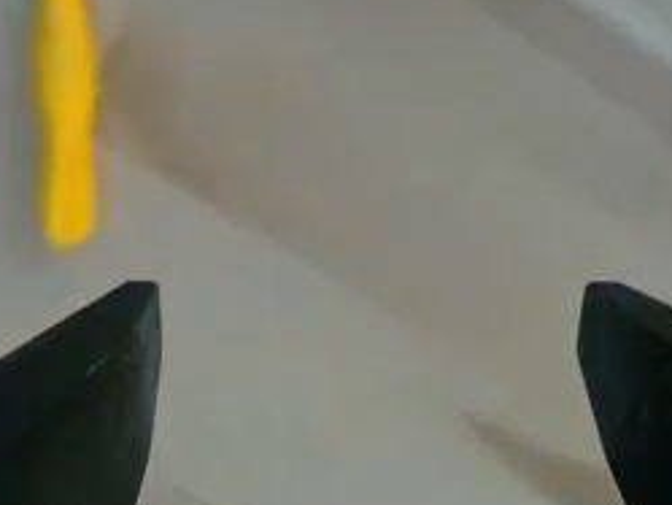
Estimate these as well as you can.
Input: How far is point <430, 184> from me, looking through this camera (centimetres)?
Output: Depth: 20.9 cm.
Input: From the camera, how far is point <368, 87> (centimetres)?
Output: Approximately 19.6 cm.
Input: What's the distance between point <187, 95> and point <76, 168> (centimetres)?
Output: My estimate is 3.0 cm.
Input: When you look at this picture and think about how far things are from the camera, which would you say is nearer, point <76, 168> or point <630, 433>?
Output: I'd say point <630, 433>.
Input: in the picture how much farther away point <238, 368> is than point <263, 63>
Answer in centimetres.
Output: 4.7 cm.
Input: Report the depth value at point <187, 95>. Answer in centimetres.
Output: 19.7 cm.
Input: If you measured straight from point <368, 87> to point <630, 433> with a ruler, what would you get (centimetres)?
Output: I'd say 11.6 cm.
